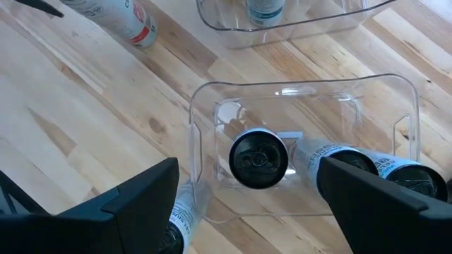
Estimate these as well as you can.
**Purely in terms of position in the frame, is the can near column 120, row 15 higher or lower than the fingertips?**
The can near column 120, row 15 is higher in the frame.

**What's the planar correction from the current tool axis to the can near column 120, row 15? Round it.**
Lining up the fingers on the can near column 120, row 15 means moving them 14 centimeters to the left and 9 centimeters up.

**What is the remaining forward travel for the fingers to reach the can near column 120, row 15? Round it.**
Projected onto the approach axis, the distance from the fingertips to the can near column 120, row 15 comes to 21 centimeters.

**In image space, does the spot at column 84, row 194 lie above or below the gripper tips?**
The spot at column 84, row 194 appears below the gripper tips in the frame.

